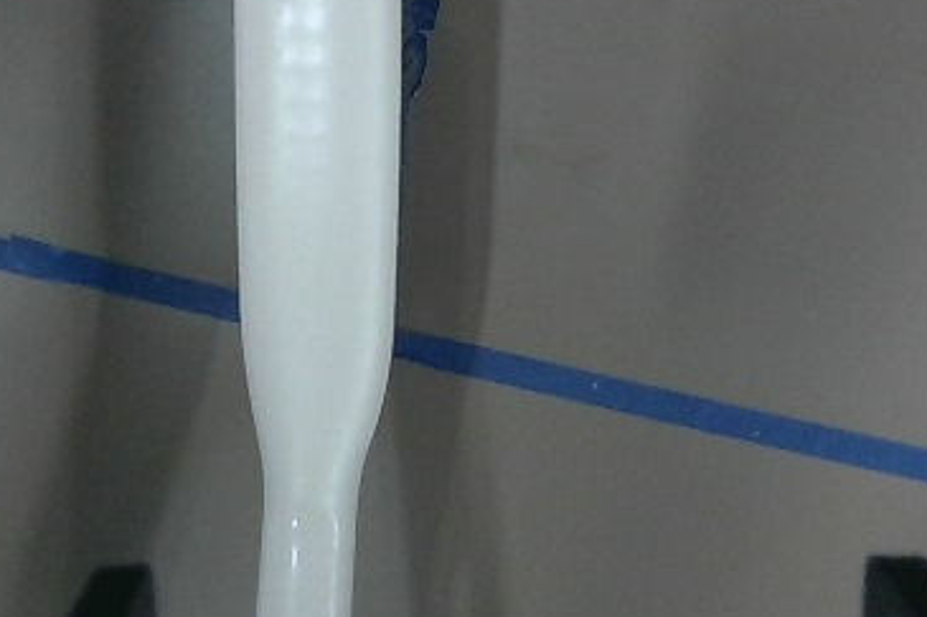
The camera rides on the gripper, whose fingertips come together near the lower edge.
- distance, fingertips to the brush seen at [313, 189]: 5 inches.
